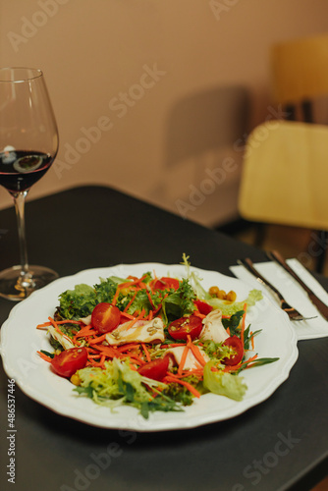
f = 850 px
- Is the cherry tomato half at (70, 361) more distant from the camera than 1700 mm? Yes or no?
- No.
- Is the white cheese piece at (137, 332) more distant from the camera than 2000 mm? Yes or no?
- No.
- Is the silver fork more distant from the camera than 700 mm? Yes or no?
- Yes.
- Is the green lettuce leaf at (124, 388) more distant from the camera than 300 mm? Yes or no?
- Yes.
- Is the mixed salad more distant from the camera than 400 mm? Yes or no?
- Yes.
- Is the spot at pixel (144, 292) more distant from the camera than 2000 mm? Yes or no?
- No.
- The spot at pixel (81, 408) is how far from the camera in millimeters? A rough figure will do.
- About 738 mm.
